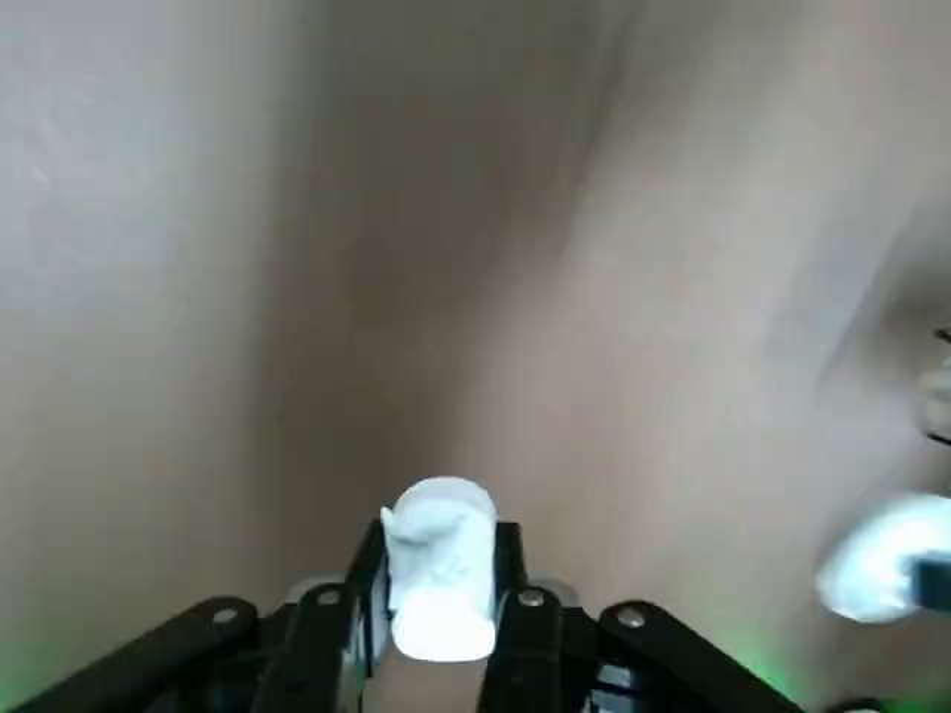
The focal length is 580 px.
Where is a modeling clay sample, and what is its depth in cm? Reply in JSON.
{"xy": [443, 571], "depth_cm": 13.6}
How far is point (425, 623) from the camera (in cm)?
13.7
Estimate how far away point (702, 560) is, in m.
0.517
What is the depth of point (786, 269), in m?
0.400
